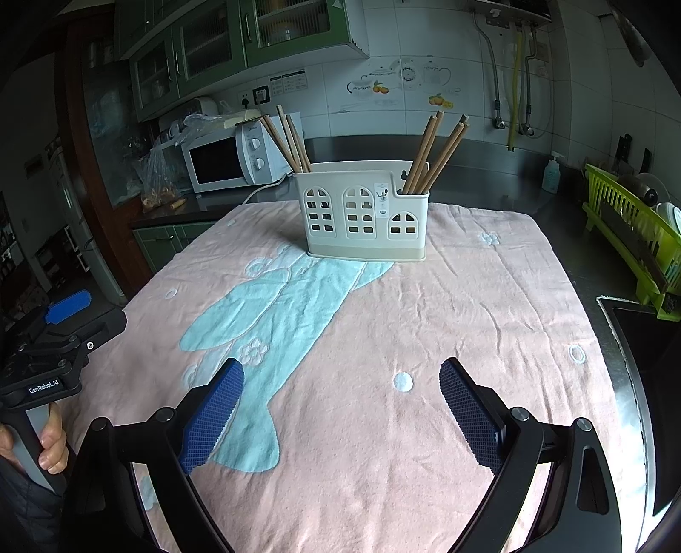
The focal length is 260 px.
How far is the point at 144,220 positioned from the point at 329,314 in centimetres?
112.3

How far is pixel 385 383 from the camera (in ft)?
0.81

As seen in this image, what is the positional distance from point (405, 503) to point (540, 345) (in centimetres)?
23.3

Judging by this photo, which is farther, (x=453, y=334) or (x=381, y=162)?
(x=381, y=162)

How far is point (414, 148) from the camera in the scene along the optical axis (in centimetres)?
94.5

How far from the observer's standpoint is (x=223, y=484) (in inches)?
6.77

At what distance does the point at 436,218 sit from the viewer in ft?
1.65

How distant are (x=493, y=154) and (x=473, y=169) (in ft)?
0.39

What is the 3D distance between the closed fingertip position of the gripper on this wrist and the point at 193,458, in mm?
86

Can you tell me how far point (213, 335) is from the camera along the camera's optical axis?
0.32 metres

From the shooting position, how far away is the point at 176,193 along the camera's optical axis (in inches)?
40.31

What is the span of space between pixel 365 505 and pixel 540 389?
207mm

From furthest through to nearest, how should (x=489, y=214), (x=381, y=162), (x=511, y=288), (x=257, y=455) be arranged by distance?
1. (x=489, y=214)
2. (x=381, y=162)
3. (x=511, y=288)
4. (x=257, y=455)

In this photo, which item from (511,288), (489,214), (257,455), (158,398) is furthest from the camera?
(489,214)

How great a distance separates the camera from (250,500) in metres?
0.16

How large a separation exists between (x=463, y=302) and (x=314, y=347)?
0.20 m

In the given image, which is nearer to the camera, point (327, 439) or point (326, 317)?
point (327, 439)

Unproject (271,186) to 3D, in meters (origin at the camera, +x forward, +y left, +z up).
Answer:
(0.844, 0.236, 0.358)

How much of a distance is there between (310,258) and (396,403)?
283mm

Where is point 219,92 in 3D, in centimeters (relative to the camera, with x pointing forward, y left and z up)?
(92.1, 59.3, 97.5)

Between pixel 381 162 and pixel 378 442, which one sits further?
pixel 381 162

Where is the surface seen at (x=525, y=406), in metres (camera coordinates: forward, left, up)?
(0.193, -0.185, -0.116)

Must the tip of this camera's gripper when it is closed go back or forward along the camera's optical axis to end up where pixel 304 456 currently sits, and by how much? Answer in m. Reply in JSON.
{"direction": "forward", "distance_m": 0.066}

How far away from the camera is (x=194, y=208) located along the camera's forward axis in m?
0.86

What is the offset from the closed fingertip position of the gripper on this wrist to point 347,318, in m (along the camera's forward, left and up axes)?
(0.189, -0.009, 0.001)

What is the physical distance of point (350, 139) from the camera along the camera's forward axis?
39.37 inches

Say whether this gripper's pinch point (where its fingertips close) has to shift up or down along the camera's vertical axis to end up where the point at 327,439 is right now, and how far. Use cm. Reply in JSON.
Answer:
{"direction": "down", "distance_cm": 9.7}
